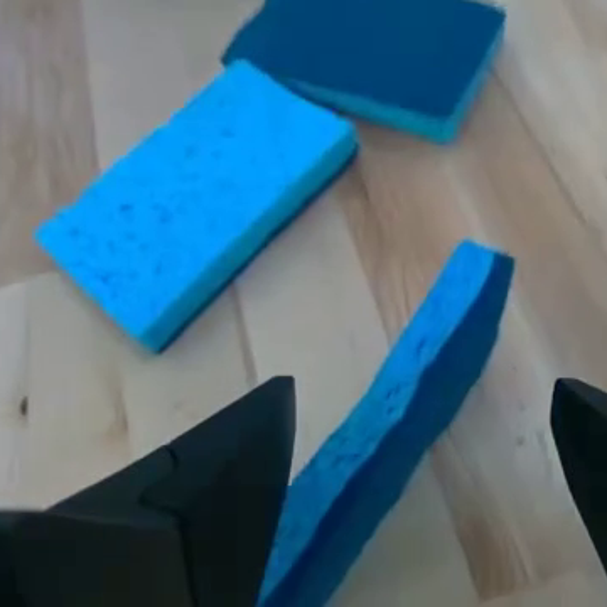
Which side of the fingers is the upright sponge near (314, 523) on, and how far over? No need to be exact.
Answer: 2 cm left
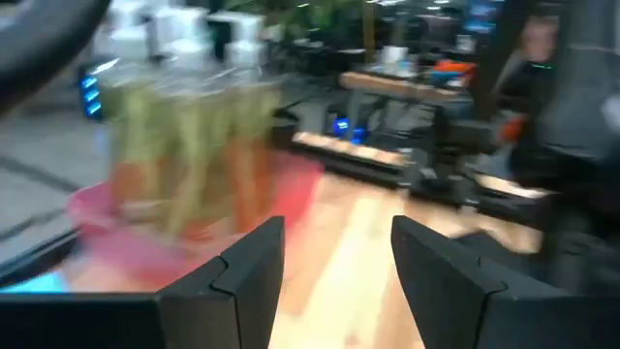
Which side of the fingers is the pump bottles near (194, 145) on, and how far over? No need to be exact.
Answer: 11 cm left
